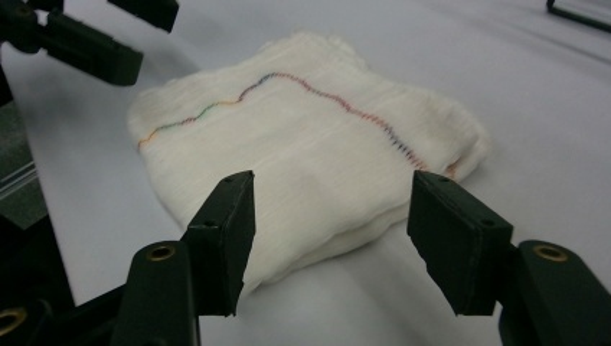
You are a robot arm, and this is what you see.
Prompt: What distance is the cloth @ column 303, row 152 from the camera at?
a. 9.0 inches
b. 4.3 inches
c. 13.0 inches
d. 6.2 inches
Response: d

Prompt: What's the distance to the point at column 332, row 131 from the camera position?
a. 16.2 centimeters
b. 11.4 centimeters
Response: a

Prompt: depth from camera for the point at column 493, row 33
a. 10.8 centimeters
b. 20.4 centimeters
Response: b

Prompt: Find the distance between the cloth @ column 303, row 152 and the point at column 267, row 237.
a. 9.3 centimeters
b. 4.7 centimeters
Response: b

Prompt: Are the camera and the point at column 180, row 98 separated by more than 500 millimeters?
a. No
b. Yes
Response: a

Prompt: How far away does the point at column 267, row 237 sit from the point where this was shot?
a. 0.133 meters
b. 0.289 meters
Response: a

